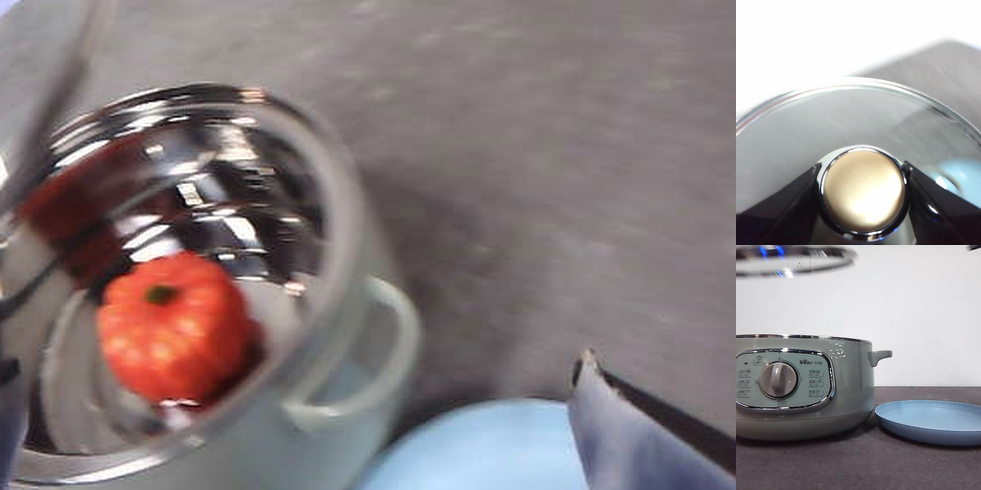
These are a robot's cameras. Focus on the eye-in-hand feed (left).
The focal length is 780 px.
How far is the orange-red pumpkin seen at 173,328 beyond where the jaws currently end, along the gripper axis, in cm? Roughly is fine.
Approx. 22cm
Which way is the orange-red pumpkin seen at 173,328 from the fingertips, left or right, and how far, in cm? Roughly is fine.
Left 6cm
